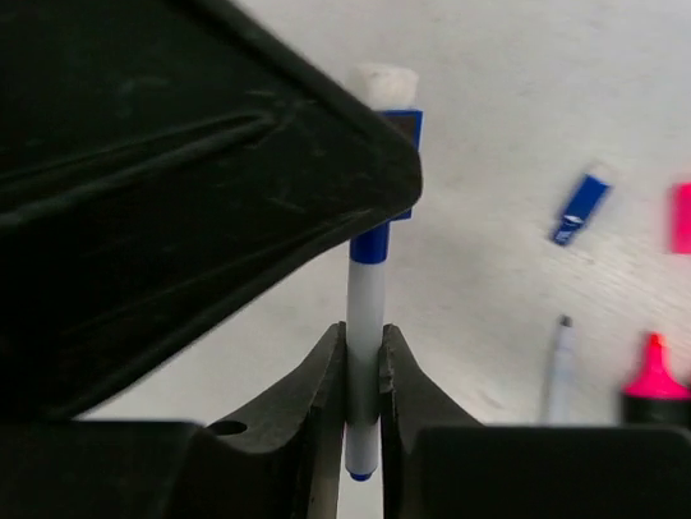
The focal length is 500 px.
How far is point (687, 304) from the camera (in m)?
0.218
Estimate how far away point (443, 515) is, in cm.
3.3
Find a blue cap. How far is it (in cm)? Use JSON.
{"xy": [588, 194], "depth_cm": 22.3}
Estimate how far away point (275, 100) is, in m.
0.080
